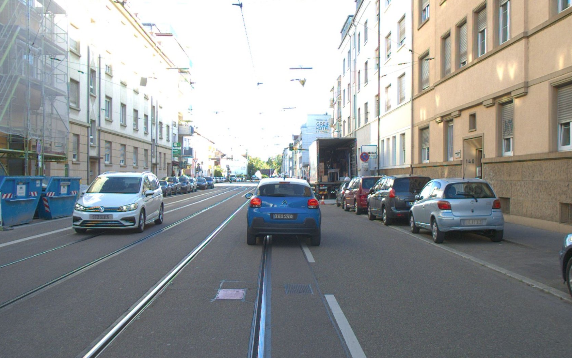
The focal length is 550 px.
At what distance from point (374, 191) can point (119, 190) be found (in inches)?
363

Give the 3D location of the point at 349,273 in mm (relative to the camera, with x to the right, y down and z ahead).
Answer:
(1012, 1443, 8771)

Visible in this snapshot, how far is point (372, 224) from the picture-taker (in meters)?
18.2

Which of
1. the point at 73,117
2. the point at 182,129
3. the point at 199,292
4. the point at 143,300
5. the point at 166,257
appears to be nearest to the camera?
the point at 143,300

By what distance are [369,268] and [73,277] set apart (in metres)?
4.76

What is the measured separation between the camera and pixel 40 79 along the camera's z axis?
2481 centimetres

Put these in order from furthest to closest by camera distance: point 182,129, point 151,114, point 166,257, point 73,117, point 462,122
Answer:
point 182,129, point 151,114, point 73,117, point 462,122, point 166,257

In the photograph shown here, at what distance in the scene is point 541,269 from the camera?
9.06 meters

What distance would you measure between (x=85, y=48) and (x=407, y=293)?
111 ft

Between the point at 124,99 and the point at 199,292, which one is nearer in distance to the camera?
the point at 199,292

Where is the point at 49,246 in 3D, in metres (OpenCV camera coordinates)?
(-5.21, 1.41, 12.18)

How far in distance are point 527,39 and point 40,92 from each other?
2216cm

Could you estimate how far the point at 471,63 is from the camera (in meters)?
20.7

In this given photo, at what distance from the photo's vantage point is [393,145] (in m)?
34.9

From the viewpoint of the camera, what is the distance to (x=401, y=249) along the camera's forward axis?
1198cm

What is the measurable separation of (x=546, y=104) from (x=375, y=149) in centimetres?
2410

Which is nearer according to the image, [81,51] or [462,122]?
[462,122]

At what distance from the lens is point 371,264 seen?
9855mm

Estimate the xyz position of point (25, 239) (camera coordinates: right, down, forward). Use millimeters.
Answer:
(-6451, 1432, 13688)

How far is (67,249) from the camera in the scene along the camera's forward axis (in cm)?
1169

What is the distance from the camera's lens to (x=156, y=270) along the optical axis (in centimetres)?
897

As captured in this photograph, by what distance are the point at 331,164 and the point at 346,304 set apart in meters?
37.3

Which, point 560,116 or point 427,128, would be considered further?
point 427,128
